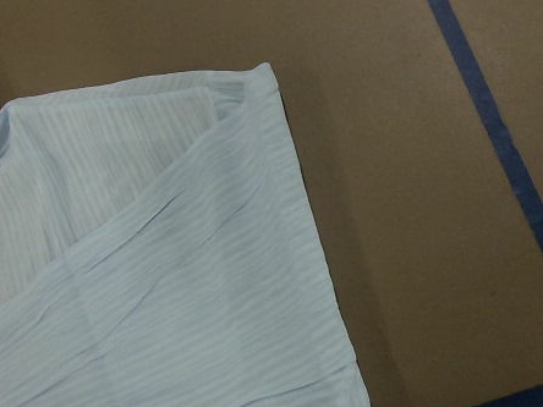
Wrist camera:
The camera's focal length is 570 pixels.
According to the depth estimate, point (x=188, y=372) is 315 millimetres from the camera.
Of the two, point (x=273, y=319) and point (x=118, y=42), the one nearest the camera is point (x=273, y=319).
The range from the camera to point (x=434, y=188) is 292 millimetres.
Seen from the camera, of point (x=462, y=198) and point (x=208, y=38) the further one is point (x=208, y=38).
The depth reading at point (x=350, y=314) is 294 millimetres.
